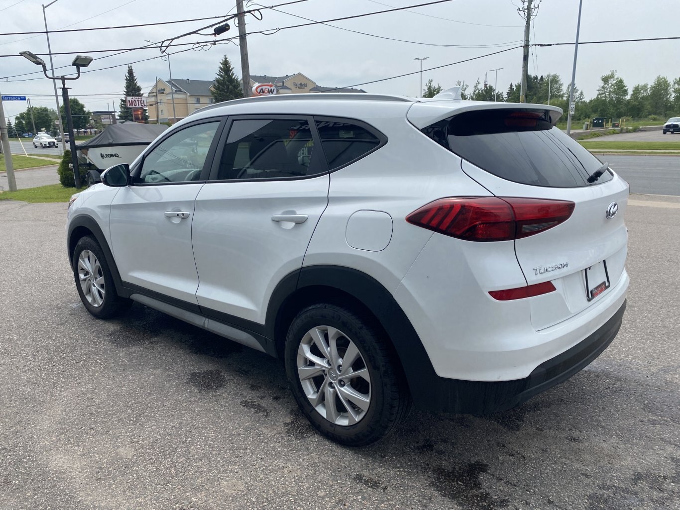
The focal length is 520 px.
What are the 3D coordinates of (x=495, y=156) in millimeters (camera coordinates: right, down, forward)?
(706, -449, 2361)

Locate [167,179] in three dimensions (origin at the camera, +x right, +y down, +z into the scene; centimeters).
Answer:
(-127, -55, 381)

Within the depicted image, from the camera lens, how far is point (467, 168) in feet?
7.53

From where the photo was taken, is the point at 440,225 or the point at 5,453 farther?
the point at 5,453

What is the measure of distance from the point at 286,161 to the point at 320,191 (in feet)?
1.31

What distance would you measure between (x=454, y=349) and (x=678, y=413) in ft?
5.89

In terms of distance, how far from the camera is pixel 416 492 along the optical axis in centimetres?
242

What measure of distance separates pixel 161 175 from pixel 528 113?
2.61 meters

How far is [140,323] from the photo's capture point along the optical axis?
15.6ft

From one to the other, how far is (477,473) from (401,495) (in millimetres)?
421

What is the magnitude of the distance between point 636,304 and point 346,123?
3.66m

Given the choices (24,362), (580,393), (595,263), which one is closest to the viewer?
(595,263)

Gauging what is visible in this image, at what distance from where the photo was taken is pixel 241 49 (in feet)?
57.4

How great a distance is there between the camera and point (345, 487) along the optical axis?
2.47m

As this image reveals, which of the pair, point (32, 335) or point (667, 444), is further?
point (32, 335)

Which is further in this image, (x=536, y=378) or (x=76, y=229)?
(x=76, y=229)

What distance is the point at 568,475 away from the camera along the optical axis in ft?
8.27

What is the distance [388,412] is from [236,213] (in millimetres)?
1462

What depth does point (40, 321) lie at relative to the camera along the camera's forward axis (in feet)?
15.9

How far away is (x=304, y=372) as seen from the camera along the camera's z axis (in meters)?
2.85

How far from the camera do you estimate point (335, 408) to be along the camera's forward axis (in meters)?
2.77

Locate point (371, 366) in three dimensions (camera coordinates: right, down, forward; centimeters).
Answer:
(15, 54, 249)

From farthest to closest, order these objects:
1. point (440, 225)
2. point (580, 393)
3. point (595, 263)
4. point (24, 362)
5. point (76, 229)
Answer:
point (76, 229) → point (24, 362) → point (580, 393) → point (595, 263) → point (440, 225)
